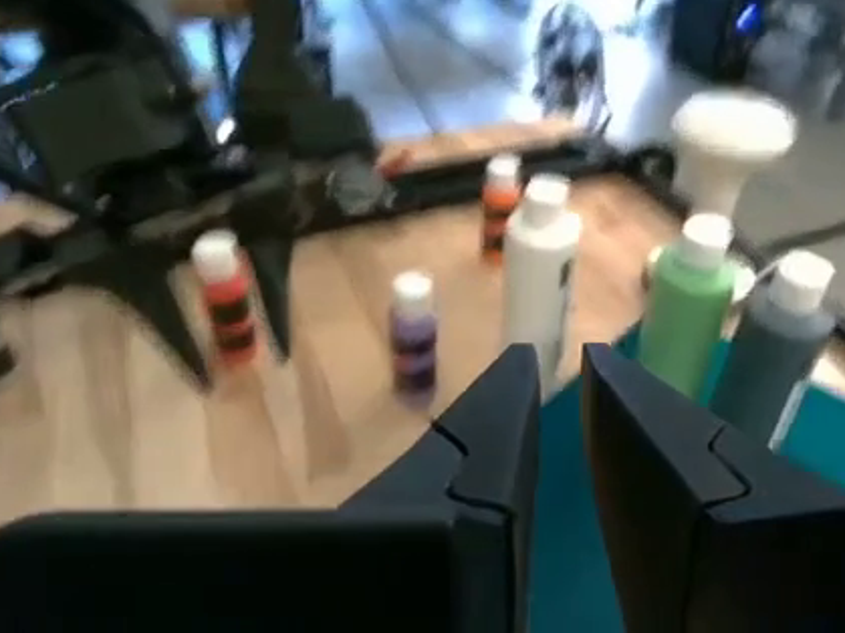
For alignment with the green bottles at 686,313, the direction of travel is right.
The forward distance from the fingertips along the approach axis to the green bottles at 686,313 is 262 millimeters.
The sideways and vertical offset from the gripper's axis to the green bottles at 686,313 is 94 millimeters right and 111 millimeters down.
